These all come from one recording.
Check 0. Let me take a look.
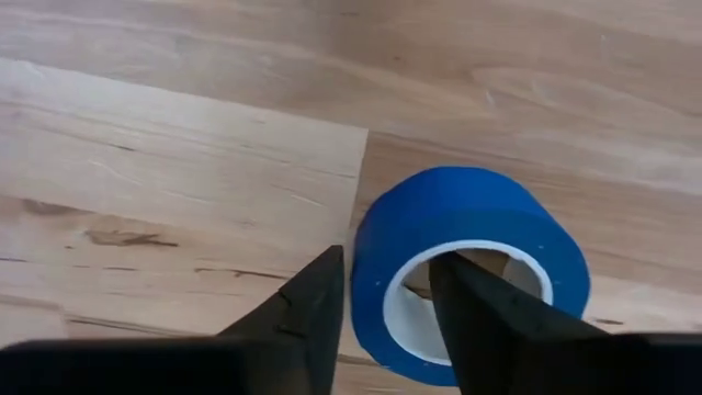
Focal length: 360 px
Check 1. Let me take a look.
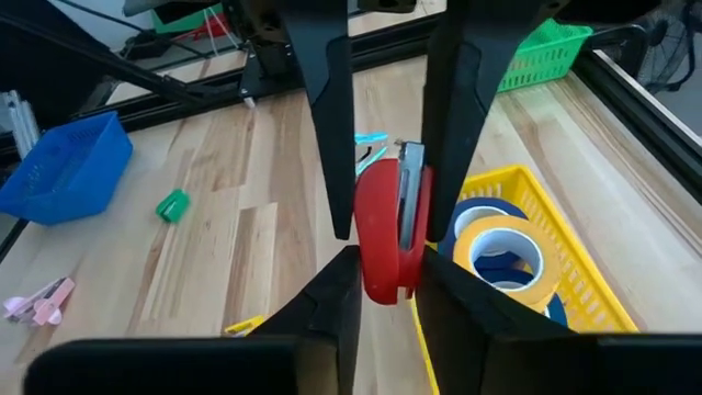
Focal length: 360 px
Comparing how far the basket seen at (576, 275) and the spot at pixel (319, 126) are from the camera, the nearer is the spot at pixel (319, 126).
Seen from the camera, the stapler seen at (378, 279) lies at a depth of 96 millimetres.
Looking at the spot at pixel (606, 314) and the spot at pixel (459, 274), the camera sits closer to the spot at pixel (459, 274).
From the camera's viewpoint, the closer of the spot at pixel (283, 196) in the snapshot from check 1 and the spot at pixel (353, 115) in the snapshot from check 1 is the spot at pixel (353, 115) in the snapshot from check 1.
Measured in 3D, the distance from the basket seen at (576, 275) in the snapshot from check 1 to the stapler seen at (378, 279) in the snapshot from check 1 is 188 millimetres.
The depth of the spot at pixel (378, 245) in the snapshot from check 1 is 97 millimetres.
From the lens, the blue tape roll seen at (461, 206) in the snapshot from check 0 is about 90 millimetres away.
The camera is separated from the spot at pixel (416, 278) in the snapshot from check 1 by 98 millimetres.
